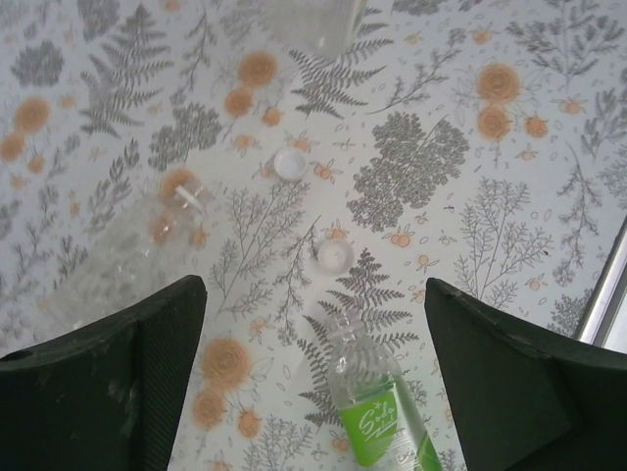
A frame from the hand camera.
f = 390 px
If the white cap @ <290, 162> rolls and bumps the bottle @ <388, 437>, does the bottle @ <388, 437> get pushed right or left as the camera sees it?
right

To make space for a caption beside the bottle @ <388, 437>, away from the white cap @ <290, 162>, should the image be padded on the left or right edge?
right

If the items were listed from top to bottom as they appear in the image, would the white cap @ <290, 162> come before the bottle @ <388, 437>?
yes

